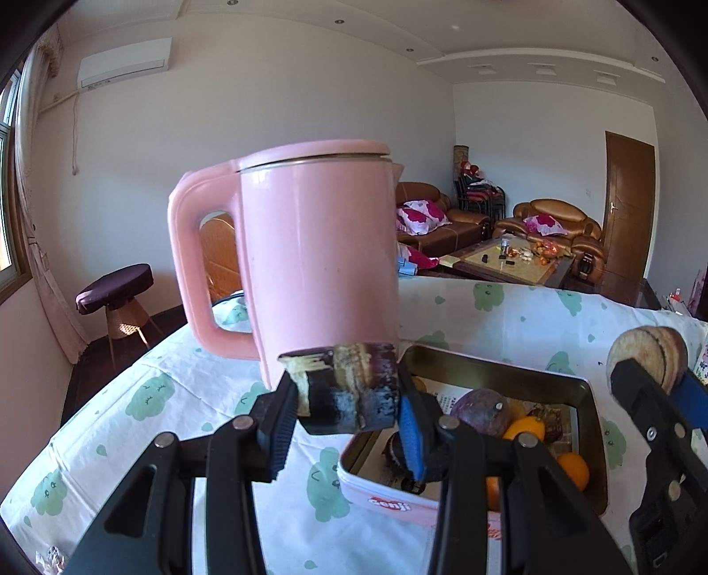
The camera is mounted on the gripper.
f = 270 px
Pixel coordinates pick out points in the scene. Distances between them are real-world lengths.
What is the direct line distance between the spot at (x=188, y=332) and the spot at (x=535, y=144)? Round it. Tell me briefly. -> 4.6 meters
What is the direct line distance between the spot at (x=293, y=341) and the spot at (x=438, y=260)? Round it. Tell me briefly. -> 1.6 meters
What is the direct line distance between the spot at (x=507, y=177) and the spot at (x=424, y=513)? Round it. Tell me briefly. -> 4.6 meters
Distance of the spot at (x=535, y=144) from the lens? Round it. Tell me briefly. -> It's roughly 2.8 meters from the lens.
